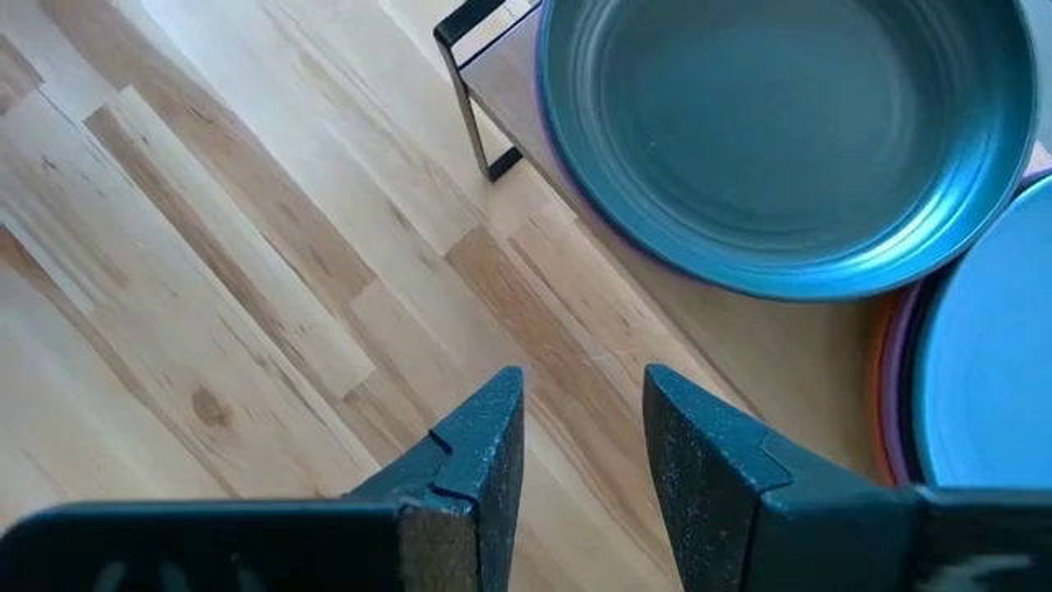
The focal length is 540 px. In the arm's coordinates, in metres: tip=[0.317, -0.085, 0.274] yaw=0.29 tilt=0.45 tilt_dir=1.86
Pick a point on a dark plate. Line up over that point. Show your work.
Dark plate: pixel (789, 122)
Where the gripper would land: (552, 355)
Offset right in the image ≈ 0.094 m
Offset up in the image ≈ 0.101 m
Image right, in the arm's axes = (cos(yaw), sin(yaw)) = (cos(0.29), sin(0.29)) = (0.958, 0.286)
Image up, in the arm's axes = (-sin(yaw), cos(yaw)) = (-0.286, 0.958)
Move = offset right × image right + offset up × image up = 0.094 × (0.958, 0.286) + 0.101 × (-0.286, 0.958) = (0.061, 0.124) m
Goal = tip + move = (0.317, -0.085) + (0.061, 0.124) = (0.378, 0.039) m
Distance to move = √(0.061² + 0.124²) = 0.138 m
Already lined up (within 0.02 m)? 0.138 ≥ 0.02, so no
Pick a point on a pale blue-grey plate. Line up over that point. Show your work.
Pale blue-grey plate: pixel (995, 379)
Where the gripper would land: (552, 355)
Offset right in the image ≈ 0.169 m
Offset up in the image ≈ -0.003 m
Image right, in the arm's axes = (cos(yaw), sin(yaw)) = (cos(0.29), sin(0.29)) = (0.958, 0.286)
Image up, in the arm's axes = (-sin(yaw), cos(yaw)) = (-0.286, 0.958)
Move = offset right × image right + offset up × image up = 0.169 × (0.958, 0.286) + (-0.003) × (-0.286, 0.958) = (0.163, 0.045) m
Goal = tip + move = (0.317, -0.085) + (0.163, 0.045) = (0.480, -0.040) m
Distance to move = √(0.163² + 0.045²) = 0.169 m
Already lined up (within 0.02 m)? 0.169 ≥ 0.02, so no
